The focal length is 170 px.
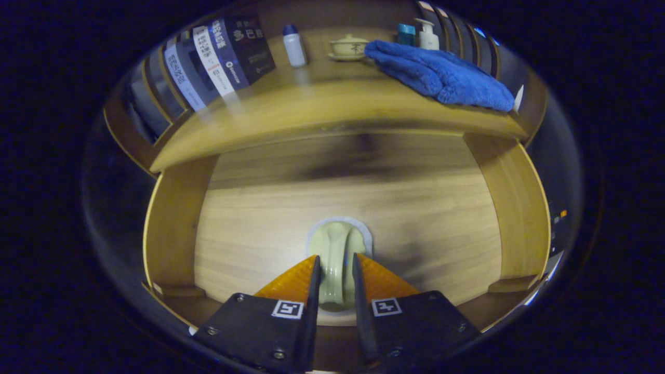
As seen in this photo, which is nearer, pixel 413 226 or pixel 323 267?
pixel 323 267

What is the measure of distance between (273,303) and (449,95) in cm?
22.4

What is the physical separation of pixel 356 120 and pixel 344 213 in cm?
12.7

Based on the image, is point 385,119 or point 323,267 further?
point 323,267

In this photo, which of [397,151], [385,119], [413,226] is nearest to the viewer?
[385,119]

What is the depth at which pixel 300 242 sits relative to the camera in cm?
19.5

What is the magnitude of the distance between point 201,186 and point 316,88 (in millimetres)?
263

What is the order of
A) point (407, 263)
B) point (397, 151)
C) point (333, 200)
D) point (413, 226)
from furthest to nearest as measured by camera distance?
point (397, 151) → point (333, 200) → point (413, 226) → point (407, 263)

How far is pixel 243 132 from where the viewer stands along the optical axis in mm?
128

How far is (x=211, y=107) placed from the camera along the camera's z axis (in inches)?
7.58

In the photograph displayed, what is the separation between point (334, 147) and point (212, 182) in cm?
23.8

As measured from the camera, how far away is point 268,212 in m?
0.219

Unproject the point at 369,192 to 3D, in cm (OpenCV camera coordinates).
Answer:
(4.4, -0.2, 21.7)

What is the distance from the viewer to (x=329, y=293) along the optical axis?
0.399 ft

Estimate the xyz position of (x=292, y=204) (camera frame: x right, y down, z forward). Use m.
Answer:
(-0.058, 0.017, 0.222)

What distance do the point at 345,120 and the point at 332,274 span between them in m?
0.145

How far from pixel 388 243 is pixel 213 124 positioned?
0.877 ft

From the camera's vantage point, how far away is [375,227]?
0.193m

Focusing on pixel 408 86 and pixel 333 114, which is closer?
pixel 333 114

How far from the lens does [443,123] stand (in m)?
0.112

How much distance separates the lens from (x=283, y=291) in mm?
84

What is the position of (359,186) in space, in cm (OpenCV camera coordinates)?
(3.1, -1.1, 22.4)

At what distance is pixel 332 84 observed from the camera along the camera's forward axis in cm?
15.9
